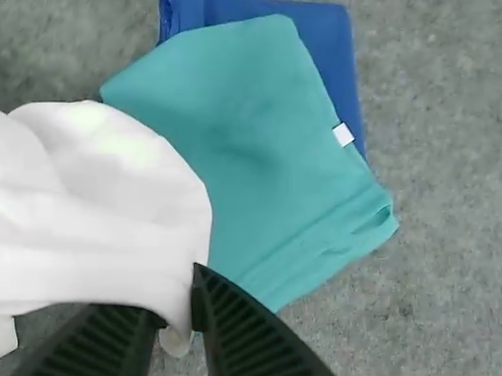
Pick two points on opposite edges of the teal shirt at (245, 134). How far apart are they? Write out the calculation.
True size ≈ 17.1 cm
Edge pixels: (180, 33), (334, 274)
Apparent size = √((334 - 180)² + (274 - 33)²) = 286 px
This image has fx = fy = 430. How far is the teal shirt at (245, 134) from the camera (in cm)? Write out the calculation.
Depth = focal length · true size / apparent size = 430 · 17.1 / 286 = 25.7 cm
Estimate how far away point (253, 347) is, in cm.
9.7
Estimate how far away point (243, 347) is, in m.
0.098
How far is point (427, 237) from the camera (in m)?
0.349
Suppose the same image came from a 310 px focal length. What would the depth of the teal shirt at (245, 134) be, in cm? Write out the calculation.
Depth = focal length · true size / apparent size = 310 · 17.1 / 286 = 18.5 cm
